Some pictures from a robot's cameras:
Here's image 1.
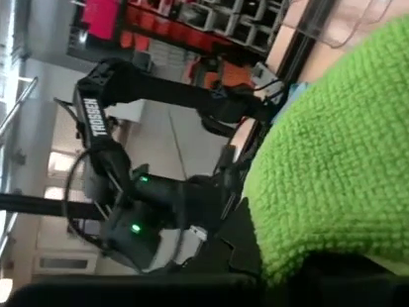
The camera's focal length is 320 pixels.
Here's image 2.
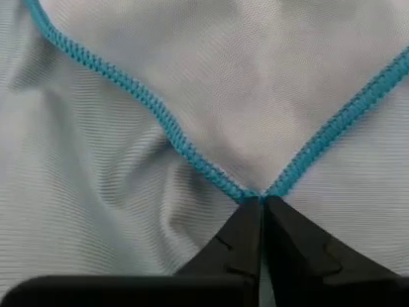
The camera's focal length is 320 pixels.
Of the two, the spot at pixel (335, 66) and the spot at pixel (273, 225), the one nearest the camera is the spot at pixel (273, 225).
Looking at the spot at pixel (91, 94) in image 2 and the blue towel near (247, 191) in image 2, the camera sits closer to the blue towel near (247, 191) in image 2.
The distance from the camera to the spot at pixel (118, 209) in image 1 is 0.44m.
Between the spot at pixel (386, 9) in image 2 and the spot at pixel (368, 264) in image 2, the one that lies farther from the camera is the spot at pixel (386, 9) in image 2.
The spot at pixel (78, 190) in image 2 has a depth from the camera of 0.12m.
